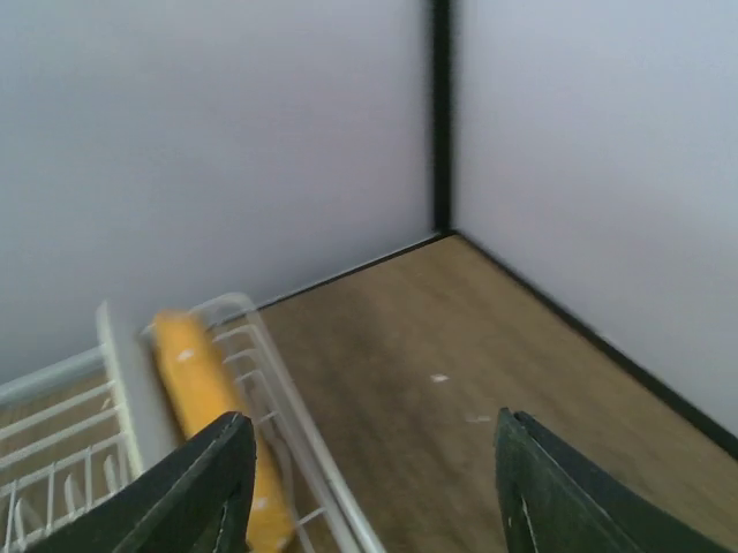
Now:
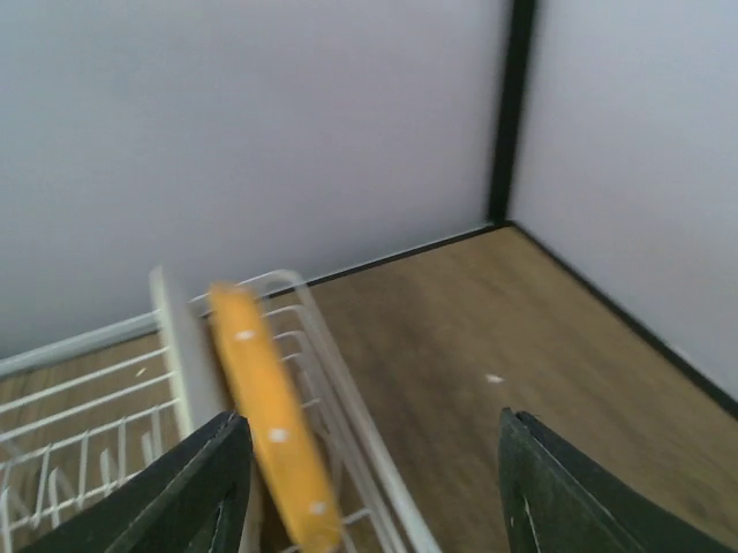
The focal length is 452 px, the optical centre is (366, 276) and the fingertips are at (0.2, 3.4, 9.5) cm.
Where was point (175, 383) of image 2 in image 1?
[122, 415]
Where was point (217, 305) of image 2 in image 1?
[159, 333]
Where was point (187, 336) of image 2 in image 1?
[132, 368]
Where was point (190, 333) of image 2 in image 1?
[135, 364]
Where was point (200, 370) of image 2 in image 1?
[147, 400]
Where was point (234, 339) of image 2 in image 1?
[176, 362]
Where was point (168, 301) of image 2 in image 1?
[113, 334]
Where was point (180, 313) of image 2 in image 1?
[124, 346]
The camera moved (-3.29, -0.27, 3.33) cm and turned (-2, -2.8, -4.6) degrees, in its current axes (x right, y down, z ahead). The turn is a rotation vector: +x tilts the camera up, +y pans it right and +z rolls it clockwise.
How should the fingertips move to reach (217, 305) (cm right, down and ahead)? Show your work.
In image 1: (159, 333)
Lens distortion: small
Corrected for the turn = (159, 333) rotated by (2, 2.8, 4.6) degrees = (183, 301)
Disparity in x = 183 - 217 = -34 px
Pixels from centre = 183 - 366 = -183 px
Depth = (focal length · move right - pixels from centre · move ahead) / disparity = (452 · (-3.29) - (-183) · 3.33) / (-34) = (-1487.08 - (-609.39)) / (-34) = -877.69 / (-34) = 25.8 cm
Right of the camera = (x - centre x) · depth / focal length = (217 - 366) · 25.8 / 452 = -8.5 cm
Down from the camera = (y - centre y) · depth / focal length = (305 - 276) · 25.8 / 452 = 1.7 cm
From the fingertips = (right, down, depth) - fingertips = (-8.5, 1.7, 25.8) - (0.2, 3.4, 9.5) = (-8.7, -1.7, 16.3) cm
Is that point where the fingertips would close? no
